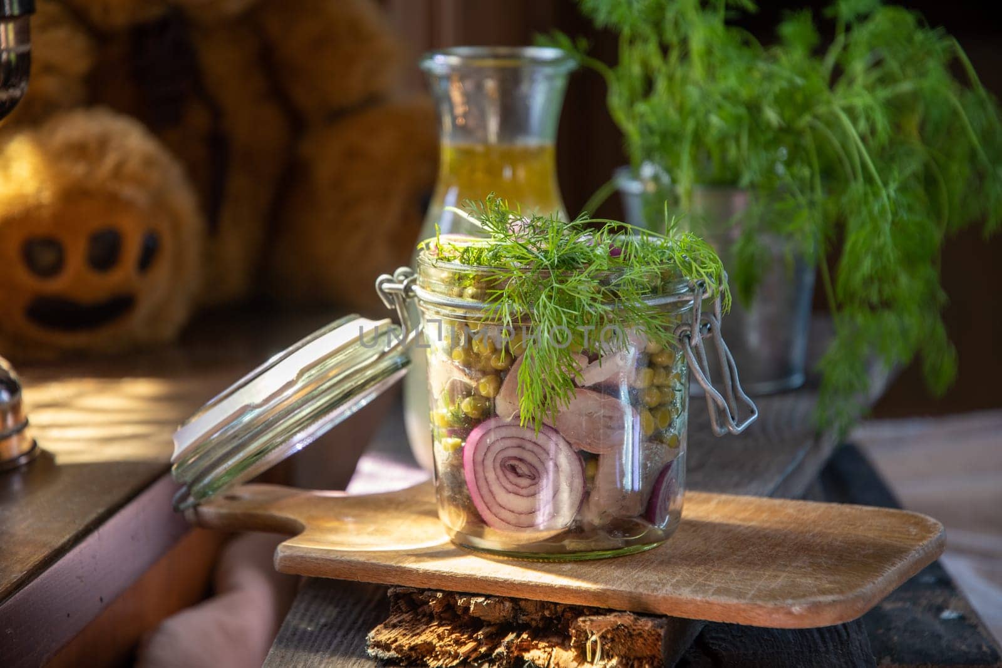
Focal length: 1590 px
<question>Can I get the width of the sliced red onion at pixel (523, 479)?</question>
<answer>4.9 cm</answer>
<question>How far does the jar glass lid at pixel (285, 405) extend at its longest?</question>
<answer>10.8 cm</answer>
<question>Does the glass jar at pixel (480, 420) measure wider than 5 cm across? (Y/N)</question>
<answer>Y</answer>
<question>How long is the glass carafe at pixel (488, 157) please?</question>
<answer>19.9 cm</answer>
